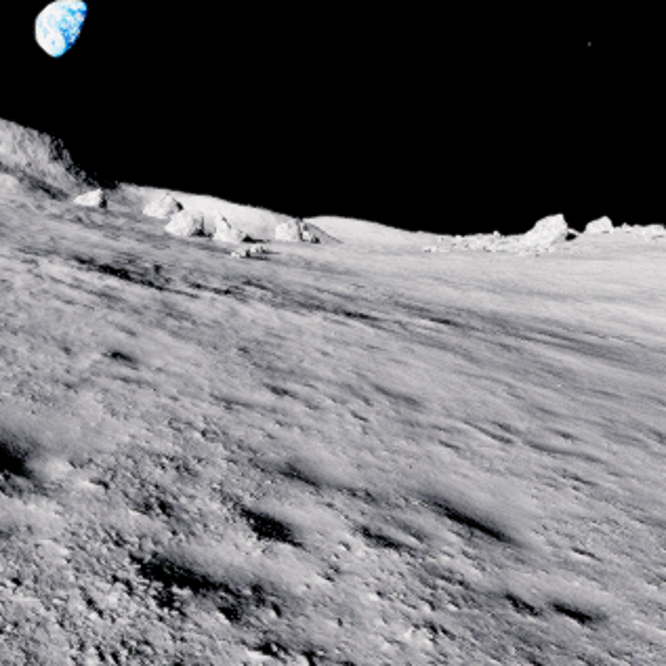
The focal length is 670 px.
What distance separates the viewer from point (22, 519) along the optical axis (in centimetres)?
498

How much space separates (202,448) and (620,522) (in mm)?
4211

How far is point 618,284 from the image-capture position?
3972 centimetres

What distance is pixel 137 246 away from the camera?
33.6 metres

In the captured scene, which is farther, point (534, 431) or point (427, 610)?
point (534, 431)

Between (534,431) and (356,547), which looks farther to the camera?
(534,431)

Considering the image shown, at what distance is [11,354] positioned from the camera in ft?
29.5

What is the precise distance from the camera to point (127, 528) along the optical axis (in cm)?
512

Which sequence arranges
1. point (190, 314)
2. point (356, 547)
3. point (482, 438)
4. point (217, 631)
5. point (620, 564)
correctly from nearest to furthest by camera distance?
1. point (217, 631)
2. point (356, 547)
3. point (620, 564)
4. point (482, 438)
5. point (190, 314)

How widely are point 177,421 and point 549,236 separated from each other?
173ft

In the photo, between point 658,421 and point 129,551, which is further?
point 658,421

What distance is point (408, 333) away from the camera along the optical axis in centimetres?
1721

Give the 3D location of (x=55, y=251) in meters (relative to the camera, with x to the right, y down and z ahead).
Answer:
(-9.43, -2.92, 23.13)

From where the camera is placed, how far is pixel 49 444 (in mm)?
6342

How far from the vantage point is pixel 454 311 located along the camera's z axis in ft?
82.3

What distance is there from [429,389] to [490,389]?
4.70ft

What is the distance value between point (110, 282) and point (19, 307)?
5277 millimetres

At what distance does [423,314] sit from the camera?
22581 millimetres

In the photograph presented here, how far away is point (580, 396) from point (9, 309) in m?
10.3

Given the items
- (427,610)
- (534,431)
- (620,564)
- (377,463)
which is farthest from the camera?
(534,431)

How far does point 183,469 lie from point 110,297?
371 inches

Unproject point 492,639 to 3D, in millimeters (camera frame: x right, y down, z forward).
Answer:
(1017, 1880, 4586)

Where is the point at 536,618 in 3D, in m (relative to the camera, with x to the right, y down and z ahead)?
(1.40, 1.90, 4.93)
